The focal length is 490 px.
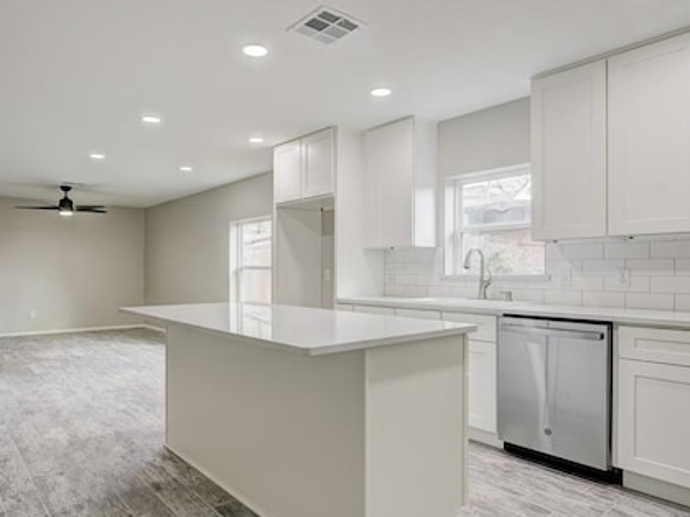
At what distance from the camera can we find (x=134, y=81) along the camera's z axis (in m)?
3.37

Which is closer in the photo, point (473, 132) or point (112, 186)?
point (473, 132)

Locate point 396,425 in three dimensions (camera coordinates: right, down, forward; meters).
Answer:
(0.20, 0.67, 1.95)

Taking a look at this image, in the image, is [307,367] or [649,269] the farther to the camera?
[649,269]

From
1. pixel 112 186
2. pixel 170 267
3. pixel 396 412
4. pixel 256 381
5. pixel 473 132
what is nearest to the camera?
pixel 396 412

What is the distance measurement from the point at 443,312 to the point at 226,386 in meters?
1.65

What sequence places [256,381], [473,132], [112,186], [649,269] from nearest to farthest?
[256,381] < [649,269] < [473,132] < [112,186]

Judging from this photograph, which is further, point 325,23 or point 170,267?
point 170,267

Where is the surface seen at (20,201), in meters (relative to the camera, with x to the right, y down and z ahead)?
(-6.02, -1.05, 8.67)

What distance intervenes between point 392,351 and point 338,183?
2.76 metres

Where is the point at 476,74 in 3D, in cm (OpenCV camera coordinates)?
(89, -124, 338)

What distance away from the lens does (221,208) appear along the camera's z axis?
25.0ft

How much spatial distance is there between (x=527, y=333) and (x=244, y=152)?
3.71 metres

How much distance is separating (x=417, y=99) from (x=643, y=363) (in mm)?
2372

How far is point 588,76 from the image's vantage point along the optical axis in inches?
123

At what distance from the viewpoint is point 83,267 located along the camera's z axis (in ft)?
30.7

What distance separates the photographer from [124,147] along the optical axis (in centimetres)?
516

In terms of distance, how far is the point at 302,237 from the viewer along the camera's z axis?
5.35 meters

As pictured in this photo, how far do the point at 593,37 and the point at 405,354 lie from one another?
218 cm

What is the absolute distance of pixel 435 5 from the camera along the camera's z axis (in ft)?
8.18

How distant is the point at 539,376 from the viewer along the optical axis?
3046 millimetres

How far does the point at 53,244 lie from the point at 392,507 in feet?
30.4

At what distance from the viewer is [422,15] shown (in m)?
2.59
